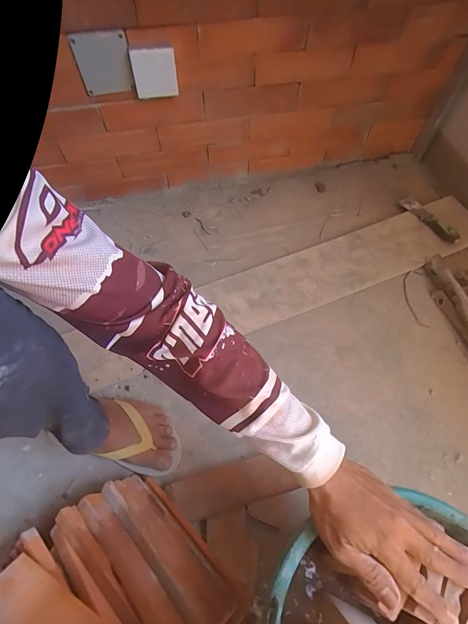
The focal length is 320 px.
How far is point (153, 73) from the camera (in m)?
0.64
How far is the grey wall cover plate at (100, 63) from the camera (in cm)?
63.2
